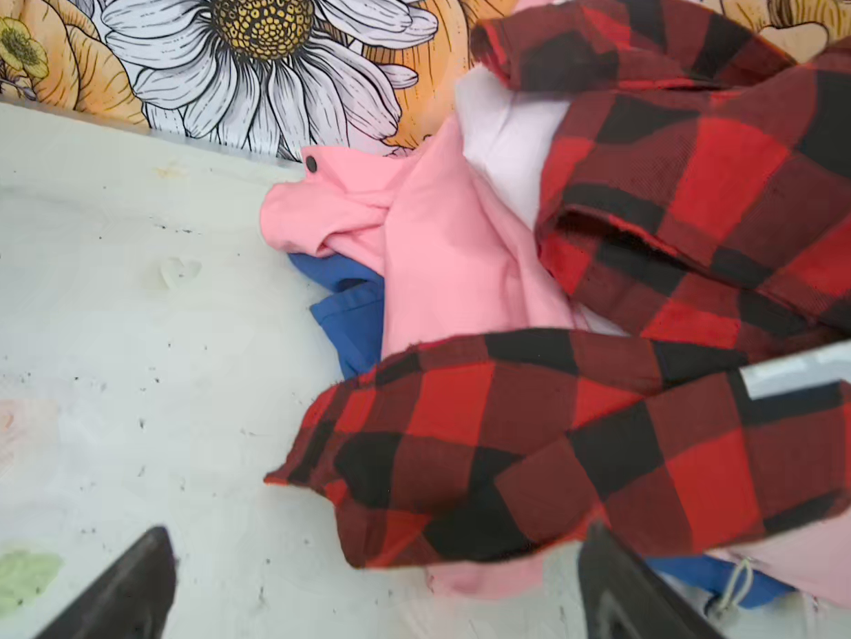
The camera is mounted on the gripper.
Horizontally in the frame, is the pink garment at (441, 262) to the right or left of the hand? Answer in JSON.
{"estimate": "right"}

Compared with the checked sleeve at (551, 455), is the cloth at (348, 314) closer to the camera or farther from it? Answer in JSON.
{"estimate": "farther"}

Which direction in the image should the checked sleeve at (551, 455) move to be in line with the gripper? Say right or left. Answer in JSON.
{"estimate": "left"}

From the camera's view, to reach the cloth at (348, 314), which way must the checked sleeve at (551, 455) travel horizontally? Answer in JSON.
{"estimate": "left"}

